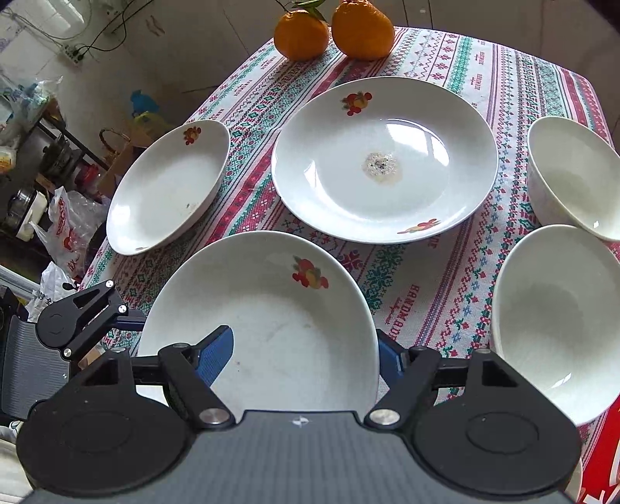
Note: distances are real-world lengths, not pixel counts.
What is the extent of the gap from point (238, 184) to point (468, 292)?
227mm

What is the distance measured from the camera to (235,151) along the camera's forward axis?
11.90 inches

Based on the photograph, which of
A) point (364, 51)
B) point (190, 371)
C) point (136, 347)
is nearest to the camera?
point (190, 371)

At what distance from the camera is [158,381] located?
84mm

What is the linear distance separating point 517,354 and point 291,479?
17.3 cm

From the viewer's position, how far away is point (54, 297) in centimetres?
62.3

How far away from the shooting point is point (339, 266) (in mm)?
141

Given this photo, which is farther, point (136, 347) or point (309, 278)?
point (136, 347)

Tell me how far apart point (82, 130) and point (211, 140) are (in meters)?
1.586

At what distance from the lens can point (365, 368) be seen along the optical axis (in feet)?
0.407

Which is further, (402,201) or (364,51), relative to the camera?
(364,51)

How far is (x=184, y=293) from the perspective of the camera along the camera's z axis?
175mm

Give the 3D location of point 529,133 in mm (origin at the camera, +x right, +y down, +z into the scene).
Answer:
(157, -91, 135)

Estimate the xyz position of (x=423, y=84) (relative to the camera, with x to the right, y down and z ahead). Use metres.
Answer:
(0.114, -0.168, 0.210)

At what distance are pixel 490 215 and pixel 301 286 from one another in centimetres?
15.0

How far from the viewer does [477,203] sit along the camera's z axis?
155mm

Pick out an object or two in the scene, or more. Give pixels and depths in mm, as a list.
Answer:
- flowered plate [263, 294]: 170 mm
- larger plate [383, 158]: 231 mm
- tablecloth [407, 294]: 183 mm

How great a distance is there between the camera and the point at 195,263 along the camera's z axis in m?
0.173
